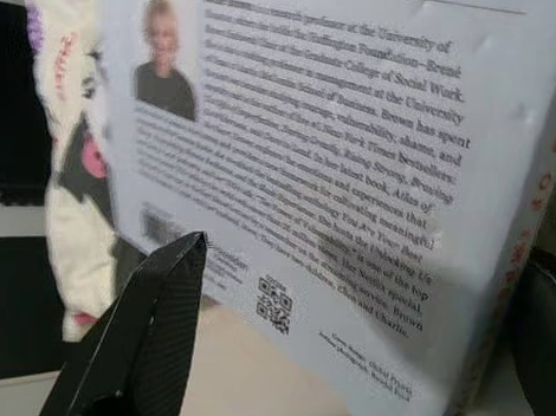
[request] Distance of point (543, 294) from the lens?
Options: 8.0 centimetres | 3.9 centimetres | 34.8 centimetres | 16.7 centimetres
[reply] 8.0 centimetres
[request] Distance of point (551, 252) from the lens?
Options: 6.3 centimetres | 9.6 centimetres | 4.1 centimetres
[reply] 9.6 centimetres
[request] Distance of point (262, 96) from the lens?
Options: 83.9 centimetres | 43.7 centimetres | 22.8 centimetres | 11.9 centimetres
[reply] 11.9 centimetres
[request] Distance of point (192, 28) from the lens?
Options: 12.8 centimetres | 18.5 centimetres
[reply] 12.8 centimetres
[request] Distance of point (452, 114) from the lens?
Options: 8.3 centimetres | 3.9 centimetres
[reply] 8.3 centimetres
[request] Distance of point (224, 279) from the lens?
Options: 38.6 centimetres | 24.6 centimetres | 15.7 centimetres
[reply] 15.7 centimetres
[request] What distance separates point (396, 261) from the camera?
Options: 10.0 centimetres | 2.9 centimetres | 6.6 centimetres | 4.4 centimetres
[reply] 10.0 centimetres
